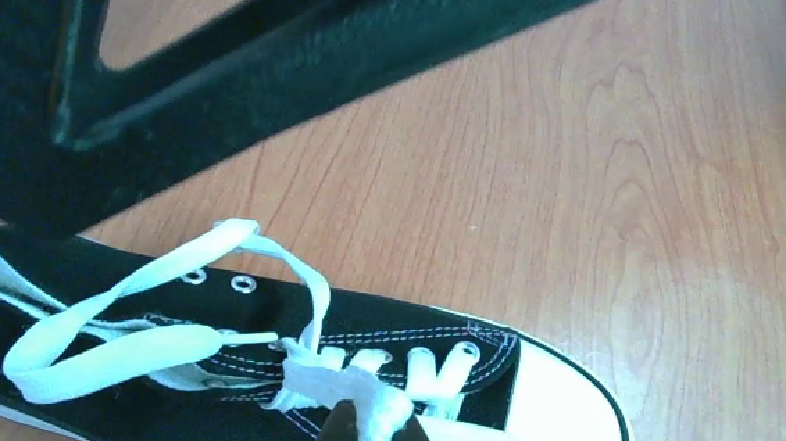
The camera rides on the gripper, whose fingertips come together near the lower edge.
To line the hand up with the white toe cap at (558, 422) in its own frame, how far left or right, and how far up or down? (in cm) Move 6.3 cm to the right and 6.2 cm down.
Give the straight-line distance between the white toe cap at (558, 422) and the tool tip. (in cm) About 11.3 cm straight-line.
